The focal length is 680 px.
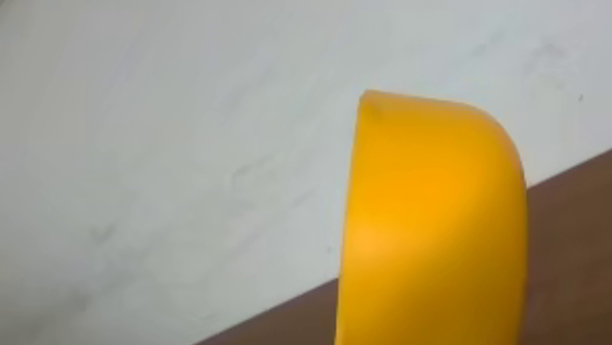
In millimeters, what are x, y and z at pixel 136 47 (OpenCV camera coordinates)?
(-130, -95, 548)

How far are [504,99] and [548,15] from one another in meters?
0.07

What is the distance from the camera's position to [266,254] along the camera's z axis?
2.165 ft

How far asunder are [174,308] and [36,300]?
0.17 m

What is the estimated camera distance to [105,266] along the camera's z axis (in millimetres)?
727

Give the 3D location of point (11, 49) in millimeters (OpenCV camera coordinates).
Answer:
(-237, -98, 576)

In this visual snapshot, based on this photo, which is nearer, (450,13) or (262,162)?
(450,13)

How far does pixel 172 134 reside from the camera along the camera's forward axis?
1.947 feet

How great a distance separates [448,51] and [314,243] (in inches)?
9.15

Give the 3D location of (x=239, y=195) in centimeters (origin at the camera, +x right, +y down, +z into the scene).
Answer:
(-5.9, 2.2, 61.9)

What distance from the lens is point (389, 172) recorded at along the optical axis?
0.343 ft

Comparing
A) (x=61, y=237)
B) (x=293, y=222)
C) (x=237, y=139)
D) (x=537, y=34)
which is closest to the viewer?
(x=537, y=34)

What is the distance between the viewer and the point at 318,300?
655mm

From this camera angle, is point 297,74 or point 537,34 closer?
point 537,34

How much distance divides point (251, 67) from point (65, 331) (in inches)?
18.52

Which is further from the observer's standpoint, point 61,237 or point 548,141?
point 61,237

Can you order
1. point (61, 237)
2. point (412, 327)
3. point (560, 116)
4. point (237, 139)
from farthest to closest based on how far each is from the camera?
point (61, 237) → point (237, 139) → point (560, 116) → point (412, 327)

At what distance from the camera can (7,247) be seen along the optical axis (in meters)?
0.75

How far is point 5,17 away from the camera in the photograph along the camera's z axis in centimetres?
55.8

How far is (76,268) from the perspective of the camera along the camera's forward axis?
2.429ft

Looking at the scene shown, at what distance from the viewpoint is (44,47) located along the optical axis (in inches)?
22.38

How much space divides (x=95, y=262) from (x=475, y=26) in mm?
469

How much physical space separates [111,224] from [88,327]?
0.19m
